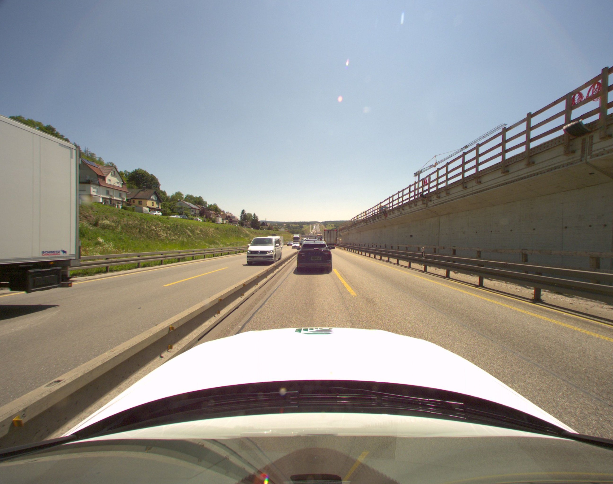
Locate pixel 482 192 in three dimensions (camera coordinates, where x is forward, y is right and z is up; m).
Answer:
(11.49, 8.58, 2.39)

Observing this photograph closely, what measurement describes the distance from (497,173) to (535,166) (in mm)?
1852

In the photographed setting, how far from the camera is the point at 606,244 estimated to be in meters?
7.36

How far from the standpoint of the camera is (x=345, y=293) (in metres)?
6.73

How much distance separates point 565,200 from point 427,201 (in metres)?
8.73

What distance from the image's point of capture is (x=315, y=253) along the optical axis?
10912 mm

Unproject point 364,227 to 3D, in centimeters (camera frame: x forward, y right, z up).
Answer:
(4043, 941, 224)

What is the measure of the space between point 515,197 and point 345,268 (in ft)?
28.1

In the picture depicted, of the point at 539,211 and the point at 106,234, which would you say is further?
the point at 539,211

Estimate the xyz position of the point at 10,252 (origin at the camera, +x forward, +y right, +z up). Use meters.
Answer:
(4.56, -5.97, -0.24)

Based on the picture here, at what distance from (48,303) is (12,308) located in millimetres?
585

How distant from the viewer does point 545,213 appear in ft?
30.6

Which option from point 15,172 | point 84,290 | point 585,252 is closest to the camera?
point 15,172

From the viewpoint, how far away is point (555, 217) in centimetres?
894

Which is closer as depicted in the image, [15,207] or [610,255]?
[15,207]

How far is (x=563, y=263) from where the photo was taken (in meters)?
8.60

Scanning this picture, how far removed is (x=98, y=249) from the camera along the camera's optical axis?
6465mm

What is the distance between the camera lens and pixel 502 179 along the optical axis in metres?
10.2

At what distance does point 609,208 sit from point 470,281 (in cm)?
451

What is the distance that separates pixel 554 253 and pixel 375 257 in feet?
47.3

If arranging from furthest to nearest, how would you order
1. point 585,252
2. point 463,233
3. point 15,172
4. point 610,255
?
point 463,233 > point 585,252 > point 610,255 > point 15,172

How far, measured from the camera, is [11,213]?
15.1 ft

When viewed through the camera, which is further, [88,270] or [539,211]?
[539,211]
